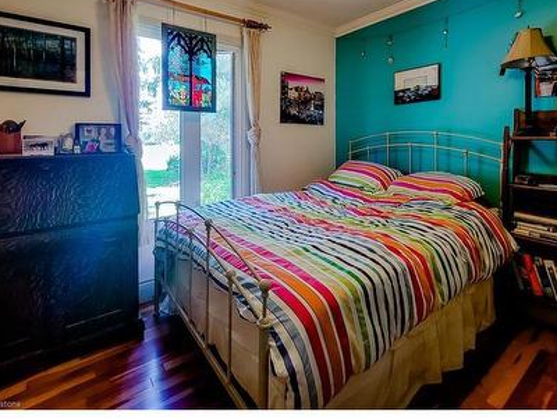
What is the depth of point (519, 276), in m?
2.24
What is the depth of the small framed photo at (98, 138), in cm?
229.7
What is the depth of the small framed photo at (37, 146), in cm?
200.6
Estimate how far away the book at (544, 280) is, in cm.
213.1
